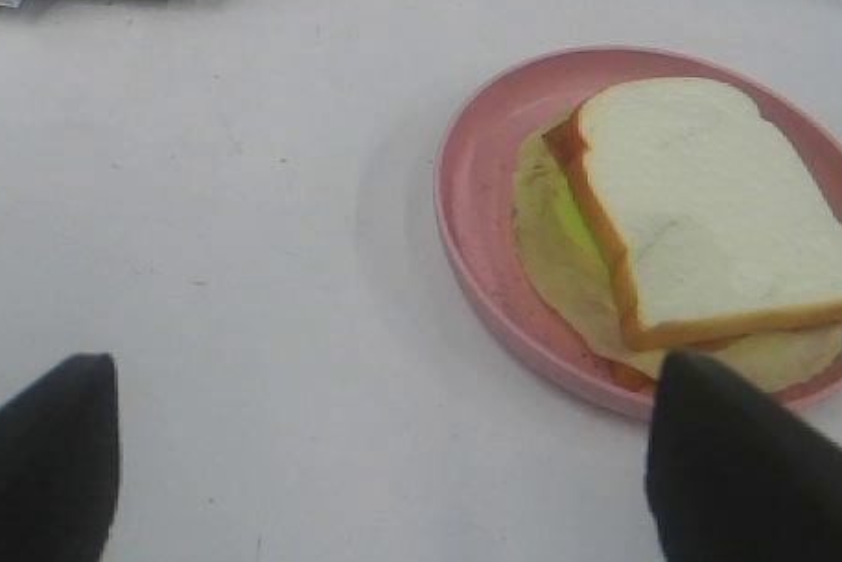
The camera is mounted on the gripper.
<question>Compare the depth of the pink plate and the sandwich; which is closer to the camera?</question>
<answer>Pretty sure it's the sandwich.</answer>
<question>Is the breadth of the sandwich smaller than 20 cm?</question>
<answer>yes</answer>
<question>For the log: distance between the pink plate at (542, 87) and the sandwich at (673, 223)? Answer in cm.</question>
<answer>Close to 12.0 cm.</answer>
